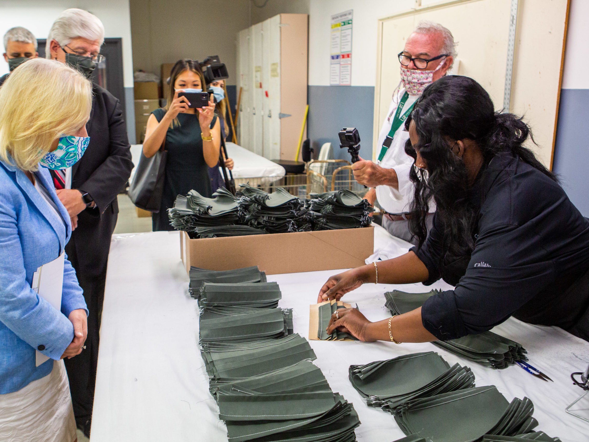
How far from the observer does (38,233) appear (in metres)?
1.20

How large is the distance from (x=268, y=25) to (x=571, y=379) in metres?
6.53

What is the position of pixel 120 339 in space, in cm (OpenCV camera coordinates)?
(-49, 33, 138)

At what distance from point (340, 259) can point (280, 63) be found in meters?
5.08

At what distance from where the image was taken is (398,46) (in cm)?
421

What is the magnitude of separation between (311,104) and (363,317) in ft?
18.0

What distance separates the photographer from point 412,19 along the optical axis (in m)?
3.97

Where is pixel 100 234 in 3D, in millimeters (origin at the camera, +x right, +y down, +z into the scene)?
(-819, 58, 2076)

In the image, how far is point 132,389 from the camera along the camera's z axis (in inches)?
45.4

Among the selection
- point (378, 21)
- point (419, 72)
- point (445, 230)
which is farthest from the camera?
point (378, 21)

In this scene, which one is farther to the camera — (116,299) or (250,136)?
(250,136)

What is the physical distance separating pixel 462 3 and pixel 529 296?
2787 mm

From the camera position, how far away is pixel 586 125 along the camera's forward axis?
259 cm

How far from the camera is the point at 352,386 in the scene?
1179 mm

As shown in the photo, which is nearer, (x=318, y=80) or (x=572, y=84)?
(x=572, y=84)

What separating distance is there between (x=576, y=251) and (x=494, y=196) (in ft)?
0.82

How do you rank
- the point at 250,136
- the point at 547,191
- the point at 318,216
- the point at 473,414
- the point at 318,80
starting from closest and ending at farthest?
the point at 473,414 < the point at 547,191 < the point at 318,216 < the point at 318,80 < the point at 250,136

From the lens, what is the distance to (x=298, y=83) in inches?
262

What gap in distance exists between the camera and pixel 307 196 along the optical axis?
236 cm

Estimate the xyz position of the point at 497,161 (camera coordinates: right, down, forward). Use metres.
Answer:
(0.52, -0.15, 1.26)

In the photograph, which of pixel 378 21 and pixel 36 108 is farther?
pixel 378 21

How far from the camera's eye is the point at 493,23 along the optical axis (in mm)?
3108

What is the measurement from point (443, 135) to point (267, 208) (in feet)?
2.56
